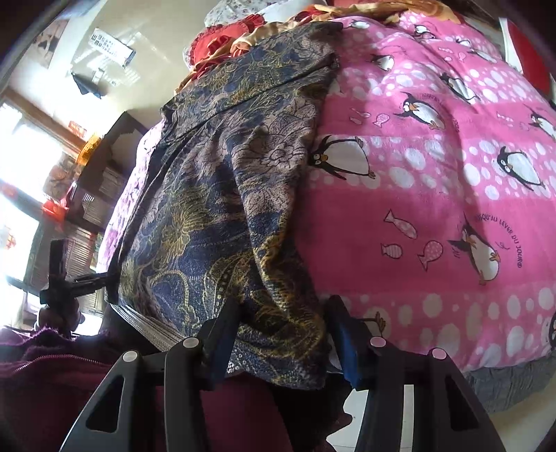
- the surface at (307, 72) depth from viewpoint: 0.208 m
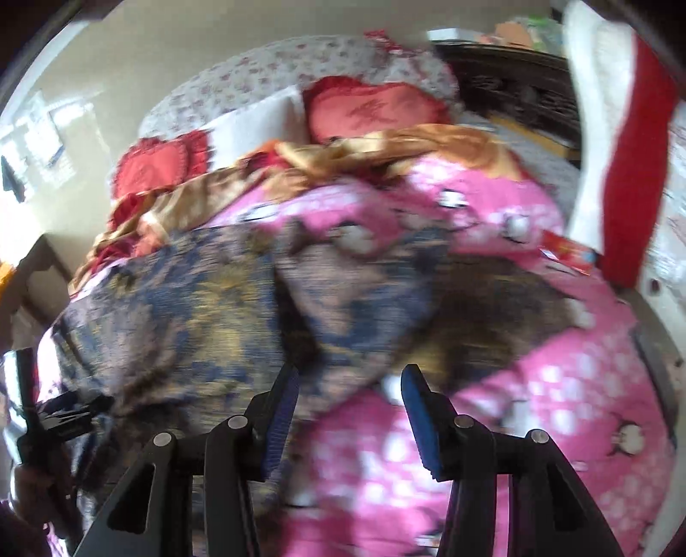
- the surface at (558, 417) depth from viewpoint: 0.144 m
